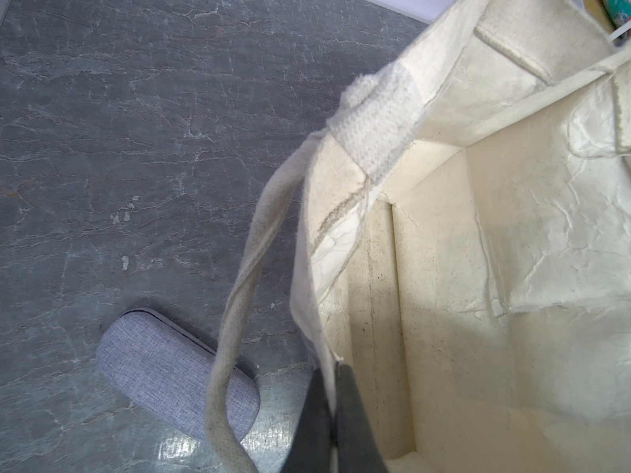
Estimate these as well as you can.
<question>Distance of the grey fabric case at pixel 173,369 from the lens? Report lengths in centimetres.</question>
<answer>25.3 cm</answer>
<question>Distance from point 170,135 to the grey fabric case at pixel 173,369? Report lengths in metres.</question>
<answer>0.249 m</answer>
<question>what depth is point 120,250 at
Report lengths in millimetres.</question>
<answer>294 mm</answer>
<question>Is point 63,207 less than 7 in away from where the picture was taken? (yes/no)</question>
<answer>no</answer>
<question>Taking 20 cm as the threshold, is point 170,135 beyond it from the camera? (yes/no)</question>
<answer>yes</answer>
